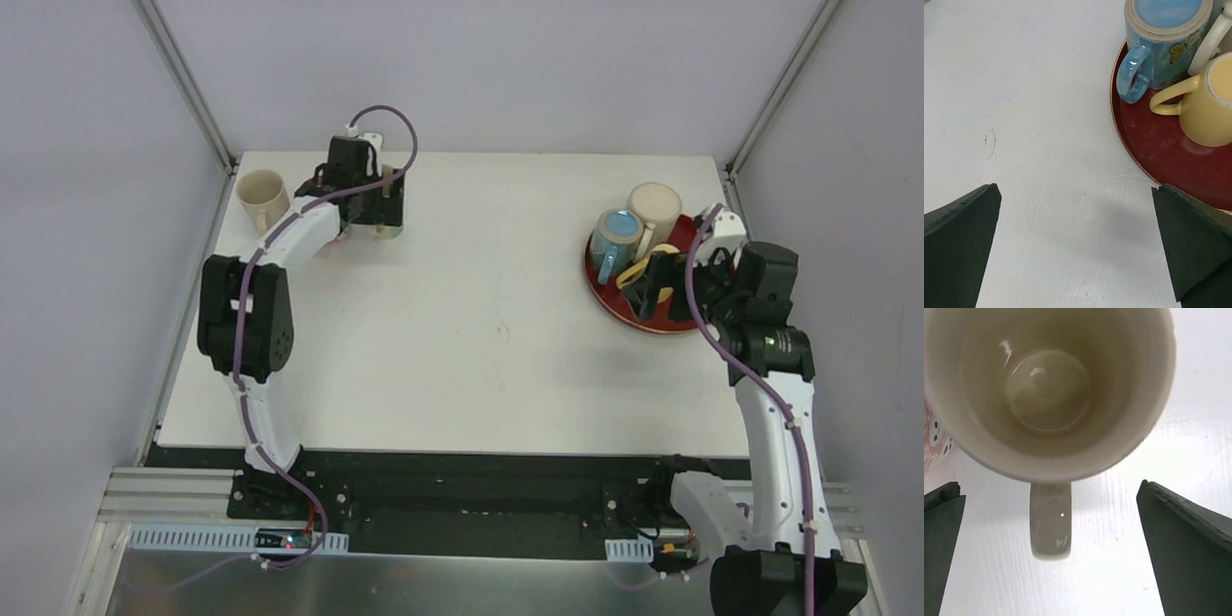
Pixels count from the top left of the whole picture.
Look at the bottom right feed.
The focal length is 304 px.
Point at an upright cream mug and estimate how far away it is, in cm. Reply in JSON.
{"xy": [1046, 377], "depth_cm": 23.7}
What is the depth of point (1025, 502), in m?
0.256
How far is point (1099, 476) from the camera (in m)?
0.253
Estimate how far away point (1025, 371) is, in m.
0.237
